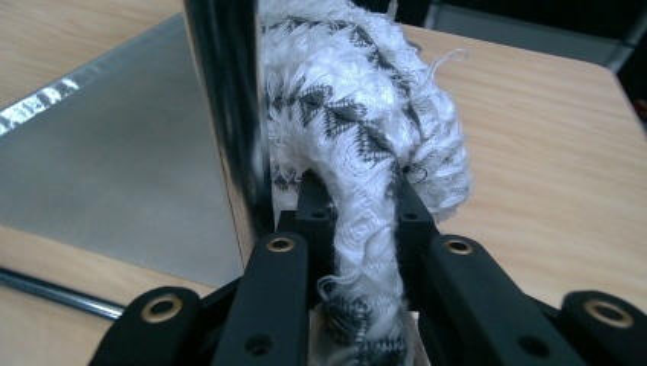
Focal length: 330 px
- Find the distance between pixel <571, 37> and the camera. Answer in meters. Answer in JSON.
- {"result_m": 1.338}
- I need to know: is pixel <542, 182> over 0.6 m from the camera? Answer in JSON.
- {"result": false}
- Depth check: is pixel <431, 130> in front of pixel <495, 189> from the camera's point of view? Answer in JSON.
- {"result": true}
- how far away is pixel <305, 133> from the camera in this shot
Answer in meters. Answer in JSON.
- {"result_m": 0.090}
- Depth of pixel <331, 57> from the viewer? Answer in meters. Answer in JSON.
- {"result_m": 0.097}
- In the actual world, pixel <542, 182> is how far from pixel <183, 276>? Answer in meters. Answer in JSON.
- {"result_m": 0.253}
